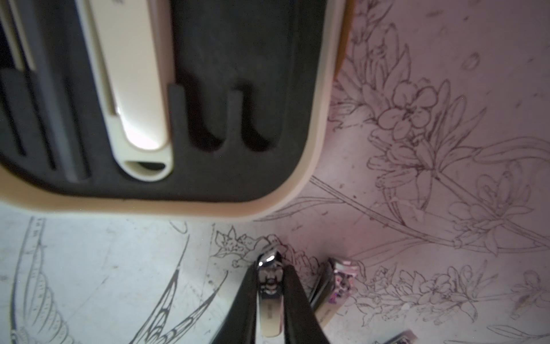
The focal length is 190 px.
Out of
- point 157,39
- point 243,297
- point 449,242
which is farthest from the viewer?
point 449,242

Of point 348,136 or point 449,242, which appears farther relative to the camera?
point 449,242

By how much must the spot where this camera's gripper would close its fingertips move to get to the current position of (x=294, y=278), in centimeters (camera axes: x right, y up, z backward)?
(0.9, 0.6, 1.2)

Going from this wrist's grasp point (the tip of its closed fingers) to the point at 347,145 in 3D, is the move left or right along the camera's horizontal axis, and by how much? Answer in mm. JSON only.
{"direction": "right", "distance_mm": 31}

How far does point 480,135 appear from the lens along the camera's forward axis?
82mm

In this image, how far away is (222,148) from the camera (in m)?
0.062

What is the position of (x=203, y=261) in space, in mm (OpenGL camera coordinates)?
(-32, -41, -91)

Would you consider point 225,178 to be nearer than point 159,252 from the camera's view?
Yes

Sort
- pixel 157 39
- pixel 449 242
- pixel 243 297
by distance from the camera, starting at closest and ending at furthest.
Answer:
1. pixel 157 39
2. pixel 243 297
3. pixel 449 242

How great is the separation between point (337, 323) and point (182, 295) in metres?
0.089

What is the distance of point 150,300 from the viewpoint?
0.095 m

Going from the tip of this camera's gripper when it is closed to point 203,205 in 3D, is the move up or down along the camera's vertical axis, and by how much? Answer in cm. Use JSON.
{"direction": "up", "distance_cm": 3.8}

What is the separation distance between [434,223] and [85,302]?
17.3cm

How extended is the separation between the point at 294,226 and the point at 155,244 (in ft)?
0.205

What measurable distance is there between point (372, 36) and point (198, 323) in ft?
0.478

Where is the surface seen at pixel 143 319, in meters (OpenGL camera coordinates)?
(-0.065, -0.073, -0.099)

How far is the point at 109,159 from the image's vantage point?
59 millimetres

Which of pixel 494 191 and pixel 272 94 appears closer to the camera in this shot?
pixel 272 94

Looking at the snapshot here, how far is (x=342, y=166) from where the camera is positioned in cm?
8.1

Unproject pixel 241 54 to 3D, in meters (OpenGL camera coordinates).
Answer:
(-0.009, 0.032, -0.058)

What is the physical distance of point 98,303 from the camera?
0.093 meters

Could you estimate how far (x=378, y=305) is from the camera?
11.1 centimetres

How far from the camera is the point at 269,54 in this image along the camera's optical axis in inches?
2.29

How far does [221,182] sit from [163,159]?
0.063ft

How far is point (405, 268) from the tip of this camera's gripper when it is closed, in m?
0.072

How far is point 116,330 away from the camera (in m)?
0.099
